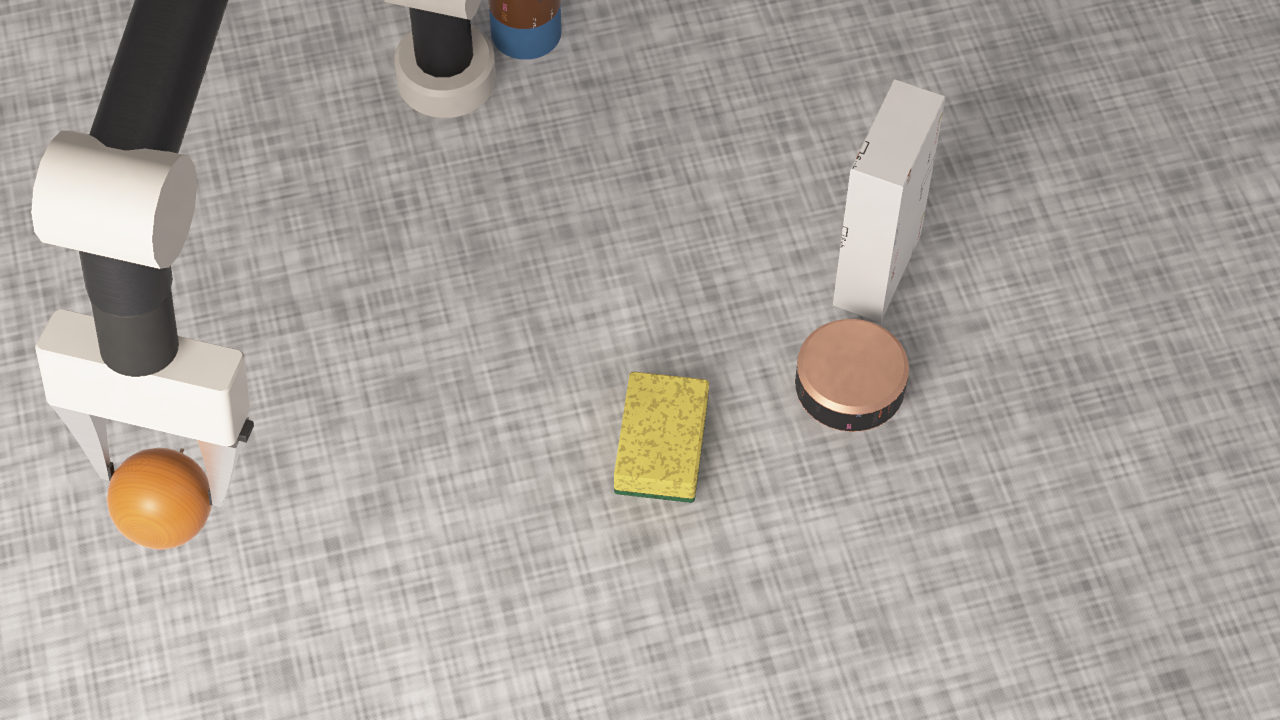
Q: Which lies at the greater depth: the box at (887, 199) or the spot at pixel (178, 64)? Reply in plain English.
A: It's the box at (887, 199).
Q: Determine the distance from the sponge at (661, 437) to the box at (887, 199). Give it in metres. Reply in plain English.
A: Looks like 0.24 meters.
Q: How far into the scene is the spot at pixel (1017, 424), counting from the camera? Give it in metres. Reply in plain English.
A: I'd estimate 1.84 meters.
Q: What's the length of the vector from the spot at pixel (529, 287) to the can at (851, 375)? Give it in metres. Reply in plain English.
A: About 0.27 meters, straight-line.
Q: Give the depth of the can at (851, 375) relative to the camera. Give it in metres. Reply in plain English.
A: 1.82 meters from the camera.
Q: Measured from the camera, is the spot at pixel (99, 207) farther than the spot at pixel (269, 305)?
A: No
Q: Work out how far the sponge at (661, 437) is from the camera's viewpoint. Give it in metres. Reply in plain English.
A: The sponge at (661, 437) sits about 1.80 meters away.
